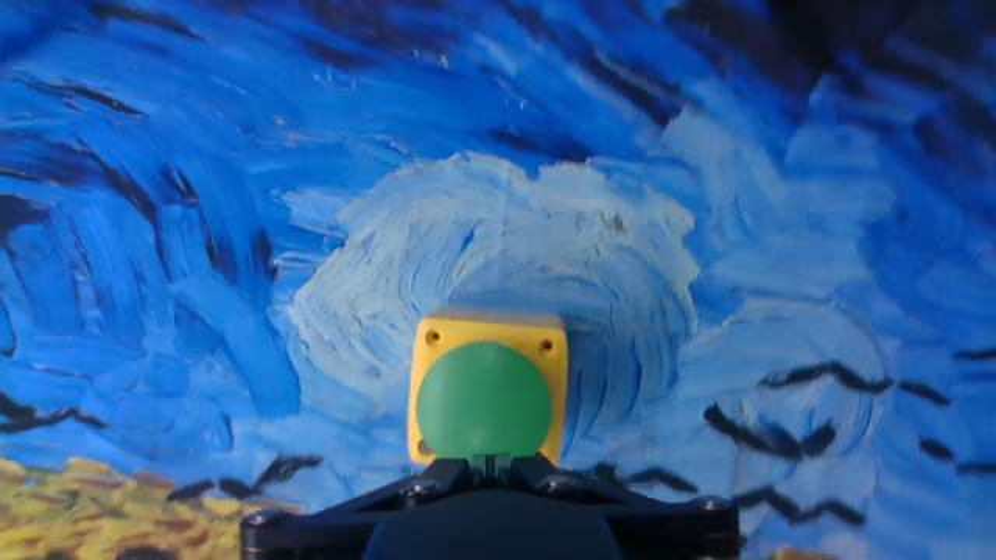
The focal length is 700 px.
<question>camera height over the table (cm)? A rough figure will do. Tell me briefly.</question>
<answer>The camera is 39 centimetres above the table.</answer>
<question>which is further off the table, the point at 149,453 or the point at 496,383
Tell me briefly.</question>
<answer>The one that's higher is the point at 496,383.</answer>
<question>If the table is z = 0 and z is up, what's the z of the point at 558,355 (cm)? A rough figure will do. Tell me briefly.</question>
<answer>The point at 558,355 is 6 centimetres above the table.</answer>
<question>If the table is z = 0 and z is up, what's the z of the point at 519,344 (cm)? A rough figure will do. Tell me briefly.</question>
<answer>The point at 519,344 is 7 centimetres above the table.</answer>
